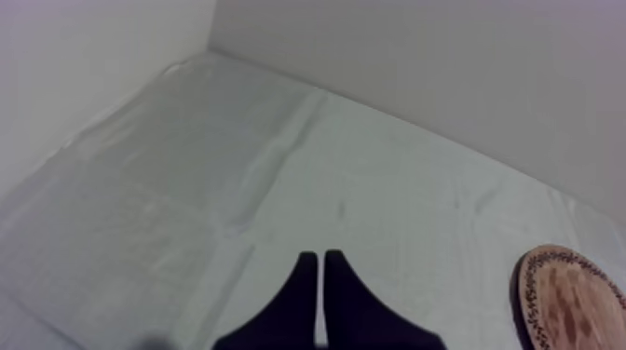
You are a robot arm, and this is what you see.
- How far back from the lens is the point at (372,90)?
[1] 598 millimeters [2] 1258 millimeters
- 1
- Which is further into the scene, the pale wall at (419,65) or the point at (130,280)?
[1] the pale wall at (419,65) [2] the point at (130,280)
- 1
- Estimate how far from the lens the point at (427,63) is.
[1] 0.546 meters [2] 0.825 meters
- 1
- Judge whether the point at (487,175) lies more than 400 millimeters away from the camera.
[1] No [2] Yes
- 2
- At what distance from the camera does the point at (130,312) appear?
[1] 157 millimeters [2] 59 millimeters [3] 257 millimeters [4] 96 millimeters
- 3
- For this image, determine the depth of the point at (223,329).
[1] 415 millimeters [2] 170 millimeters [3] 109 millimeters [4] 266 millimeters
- 4
